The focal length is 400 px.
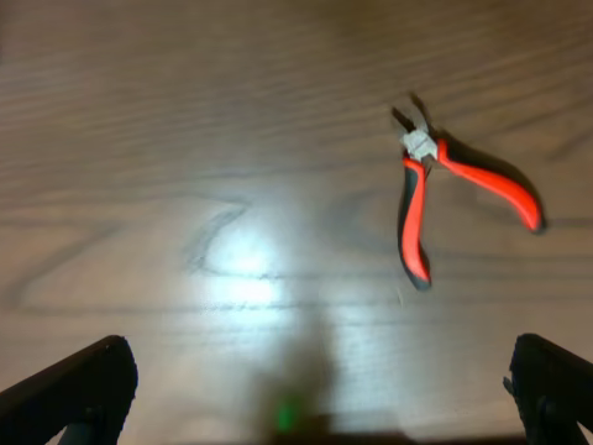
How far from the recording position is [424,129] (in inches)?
8.42

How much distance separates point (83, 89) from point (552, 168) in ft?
0.886

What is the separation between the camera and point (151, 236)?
10.26 inches

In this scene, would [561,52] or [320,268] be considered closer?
[561,52]

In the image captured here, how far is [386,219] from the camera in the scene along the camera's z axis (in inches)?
9.38

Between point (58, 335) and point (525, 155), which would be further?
point (58, 335)

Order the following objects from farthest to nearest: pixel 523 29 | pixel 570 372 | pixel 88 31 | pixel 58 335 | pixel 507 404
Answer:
pixel 58 335, pixel 507 404, pixel 88 31, pixel 523 29, pixel 570 372

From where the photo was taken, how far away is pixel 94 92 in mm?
233

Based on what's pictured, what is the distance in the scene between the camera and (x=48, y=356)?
30.4 cm

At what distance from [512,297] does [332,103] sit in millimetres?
164

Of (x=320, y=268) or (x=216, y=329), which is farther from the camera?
(x=216, y=329)

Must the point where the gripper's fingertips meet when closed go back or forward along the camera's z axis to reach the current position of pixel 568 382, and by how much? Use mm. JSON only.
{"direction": "back", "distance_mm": 23}

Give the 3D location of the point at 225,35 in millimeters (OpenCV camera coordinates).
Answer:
(-38, -100, 214)

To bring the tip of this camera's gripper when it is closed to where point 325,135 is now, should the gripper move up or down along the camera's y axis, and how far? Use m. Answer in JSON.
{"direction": "up", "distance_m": 0.084}

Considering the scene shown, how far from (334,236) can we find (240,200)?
61mm

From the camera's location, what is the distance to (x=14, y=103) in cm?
24.1

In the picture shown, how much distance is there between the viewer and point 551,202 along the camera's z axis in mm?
223

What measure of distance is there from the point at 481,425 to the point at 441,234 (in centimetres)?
15.4

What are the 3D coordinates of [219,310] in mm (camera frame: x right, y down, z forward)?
(-52, 60, 274)

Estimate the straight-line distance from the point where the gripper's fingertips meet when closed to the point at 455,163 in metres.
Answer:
0.158

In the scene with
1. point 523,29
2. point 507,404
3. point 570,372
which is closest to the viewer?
point 570,372

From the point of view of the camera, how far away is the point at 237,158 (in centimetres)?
23.6

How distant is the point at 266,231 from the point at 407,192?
0.088 meters

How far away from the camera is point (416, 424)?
0.943ft

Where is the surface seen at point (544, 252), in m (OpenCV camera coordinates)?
(0.149, 0.018, 0.233)

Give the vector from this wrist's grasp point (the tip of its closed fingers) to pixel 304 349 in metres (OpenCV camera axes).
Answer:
(0.002, 0.053, 0.181)

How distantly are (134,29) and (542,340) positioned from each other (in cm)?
23.5
